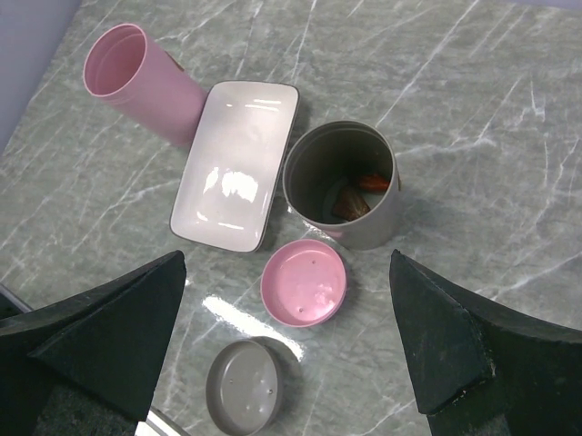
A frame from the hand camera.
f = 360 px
the pink lid near [304, 274] separation from fingertips (centimeters) = 32.6
forward reach from the gripper tips to the pink cup near [150, 97] (centimeters) = 34.2
the white plate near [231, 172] distance (gripper tips) (centimeters) = 40.0
the grey lid near [243, 381] along-axis distance ahead of gripper (centimeters) = 5.0
